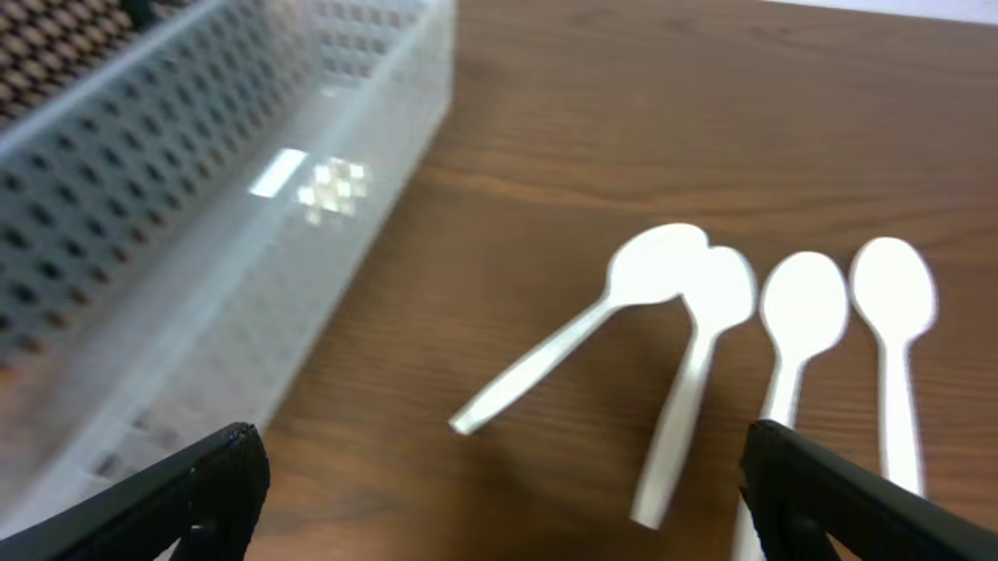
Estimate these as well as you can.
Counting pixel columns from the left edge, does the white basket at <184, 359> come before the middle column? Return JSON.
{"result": "yes"}
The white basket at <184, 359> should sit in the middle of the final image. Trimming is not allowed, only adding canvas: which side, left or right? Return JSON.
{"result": "left"}
